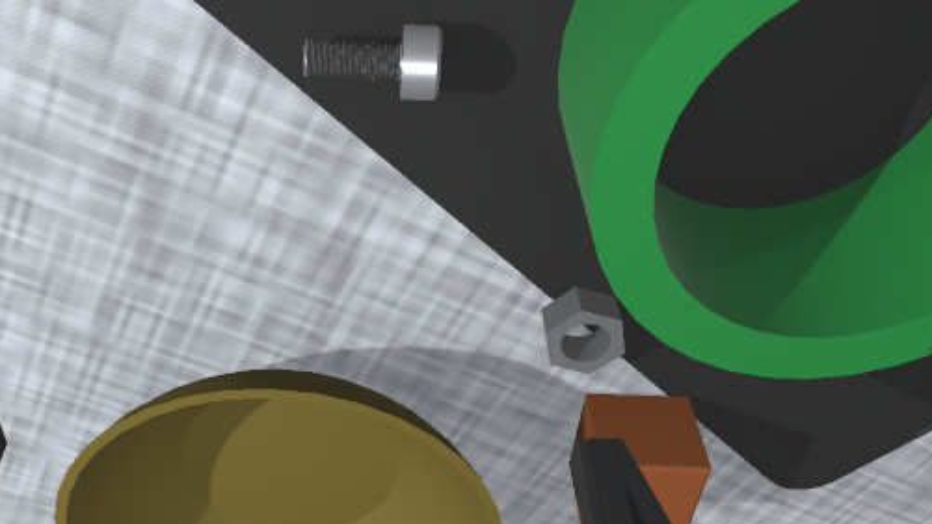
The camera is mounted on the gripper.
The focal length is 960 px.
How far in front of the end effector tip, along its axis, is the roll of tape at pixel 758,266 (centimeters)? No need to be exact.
Something like 7 cm.

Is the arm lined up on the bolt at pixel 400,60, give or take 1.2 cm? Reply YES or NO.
NO

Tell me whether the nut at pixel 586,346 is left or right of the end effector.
The nut at pixel 586,346? right.

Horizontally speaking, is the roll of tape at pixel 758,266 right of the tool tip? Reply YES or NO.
YES

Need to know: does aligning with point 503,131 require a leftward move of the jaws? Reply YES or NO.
NO

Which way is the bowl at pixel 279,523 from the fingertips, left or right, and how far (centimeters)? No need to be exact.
Approximately 2 cm left.

